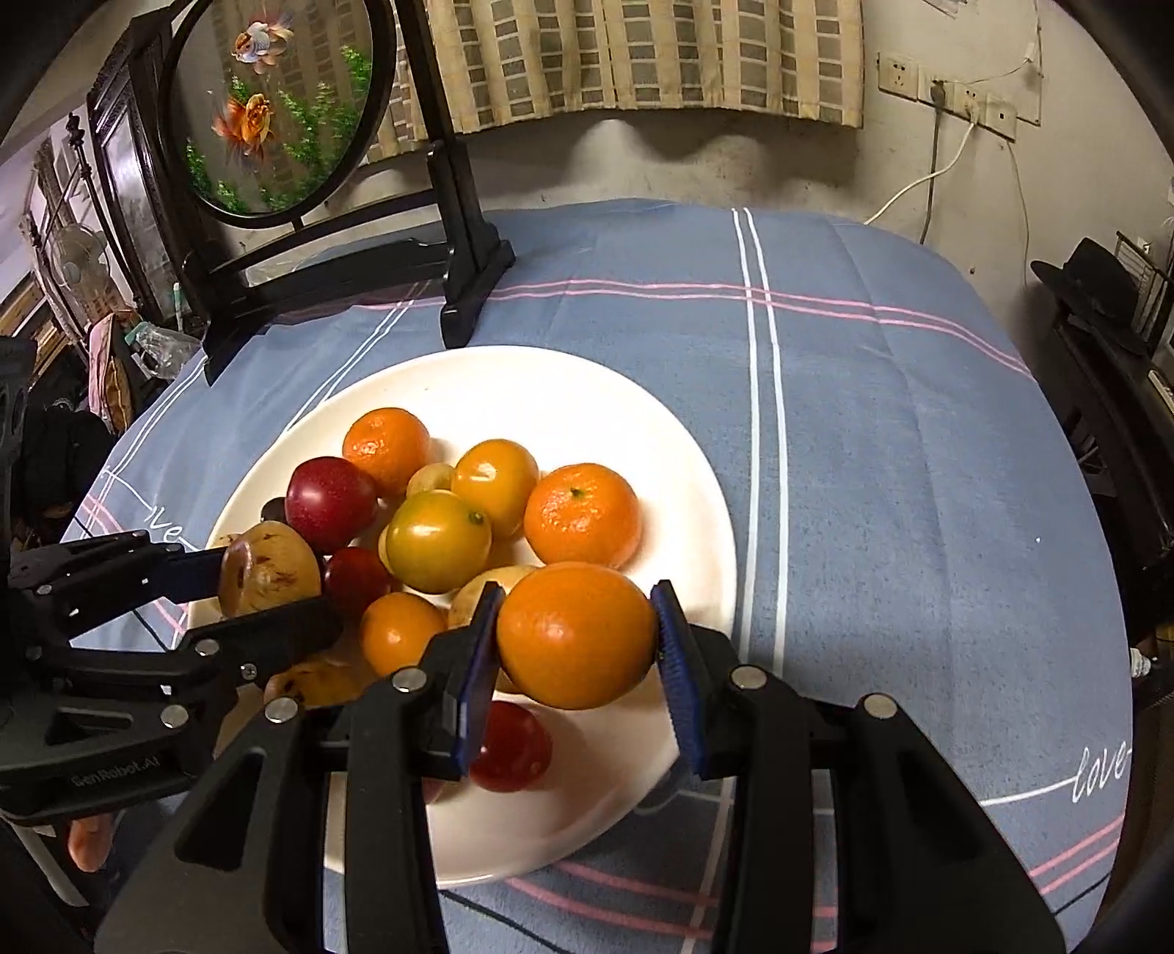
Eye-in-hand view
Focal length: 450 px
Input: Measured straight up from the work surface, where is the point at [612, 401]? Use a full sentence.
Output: Measured up from the work surface, the point at [612, 401] is at 2.1 centimetres.
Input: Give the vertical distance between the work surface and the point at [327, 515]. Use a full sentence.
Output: The point at [327, 515] is 4.6 centimetres above the work surface.
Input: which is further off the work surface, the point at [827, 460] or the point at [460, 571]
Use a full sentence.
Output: Of the point at [827, 460] and the point at [460, 571], the point at [460, 571] is higher.
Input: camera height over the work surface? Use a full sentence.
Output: The lens's height over the work surface is 16.3 centimetres.
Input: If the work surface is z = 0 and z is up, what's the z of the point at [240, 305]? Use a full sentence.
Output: The point at [240, 305] is 5.4 centimetres above the work surface.
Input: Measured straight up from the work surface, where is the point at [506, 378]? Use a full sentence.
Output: Measured up from the work surface, the point at [506, 378] is at 2.0 centimetres.
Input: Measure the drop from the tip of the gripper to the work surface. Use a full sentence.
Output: To bring its tips level with the work surface, the hand must descend 4.0 centimetres.
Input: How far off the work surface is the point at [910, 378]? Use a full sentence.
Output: The point at [910, 378] is 0.0 centimetres above the work surface.
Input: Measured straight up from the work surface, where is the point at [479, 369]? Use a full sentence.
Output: Measured up from the work surface, the point at [479, 369] is at 2.3 centimetres.
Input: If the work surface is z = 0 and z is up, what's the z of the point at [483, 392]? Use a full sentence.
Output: Relative to the work surface, the height of the point at [483, 392] is 1.6 centimetres.
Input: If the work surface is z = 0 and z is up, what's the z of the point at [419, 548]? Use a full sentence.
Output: The point at [419, 548] is 4.4 centimetres above the work surface.
